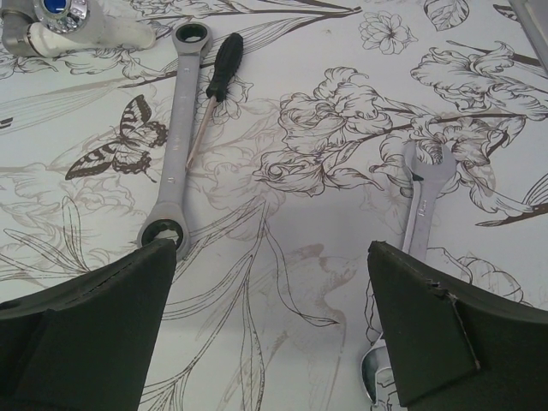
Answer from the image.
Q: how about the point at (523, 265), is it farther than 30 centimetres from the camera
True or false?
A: False.
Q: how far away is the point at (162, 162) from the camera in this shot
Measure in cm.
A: The camera sees the point at (162, 162) at a depth of 25.0 centimetres.
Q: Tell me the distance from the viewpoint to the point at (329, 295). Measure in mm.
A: In camera coordinates, the point at (329, 295) has a depth of 206 millimetres.
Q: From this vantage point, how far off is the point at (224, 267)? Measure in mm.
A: Relative to the camera, the point at (224, 267) sits at a depth of 213 millimetres.
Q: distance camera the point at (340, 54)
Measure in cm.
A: From the lens, the point at (340, 54) is about 30.8 centimetres away.
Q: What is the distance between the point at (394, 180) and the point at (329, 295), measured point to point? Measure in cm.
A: As the crow flies, the point at (394, 180) to the point at (329, 295) is 10.0 centimetres.
